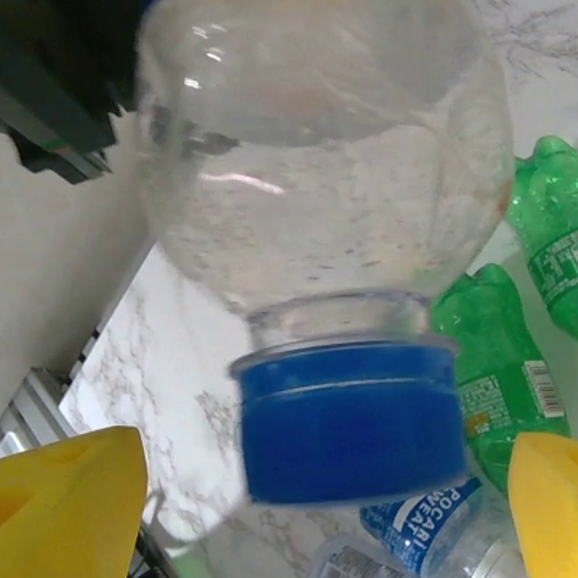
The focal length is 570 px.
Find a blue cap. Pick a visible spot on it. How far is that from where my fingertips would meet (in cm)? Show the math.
Where the fingertips would meet: pixel (328, 458), depth ≈ 9.3 cm
Blue cap: pixel (351, 421), depth ≈ 7.8 cm
Forward = object depth - fingertip depth = 7.8 - 9.3 = -1.5 cm
Right of the fingertips ≈ 0.3 cm
Down from the fingertips ≈ -1.1 cm
Total distance = sqrt(forward^2 + right^2 + down^2) = sqrt((-1.5)^2 + 0.3^2 + (-1.1)^2) = 1.9 cm
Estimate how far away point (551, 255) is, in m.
0.311
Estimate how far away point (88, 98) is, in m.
0.115
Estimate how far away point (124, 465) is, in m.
0.085
